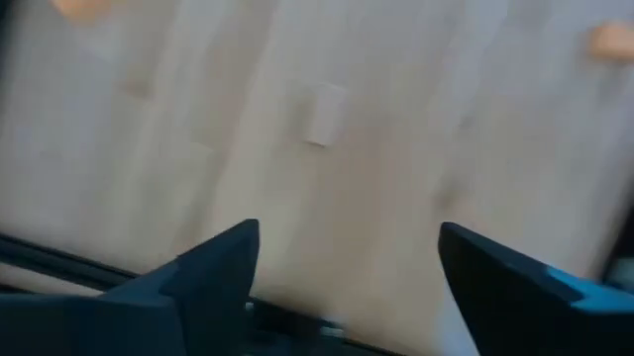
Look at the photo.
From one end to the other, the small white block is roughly seven centimetres.
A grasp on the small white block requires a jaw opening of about three centimetres.
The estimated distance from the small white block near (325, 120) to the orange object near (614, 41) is thirty-four centimetres.
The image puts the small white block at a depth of thirty-six centimetres.
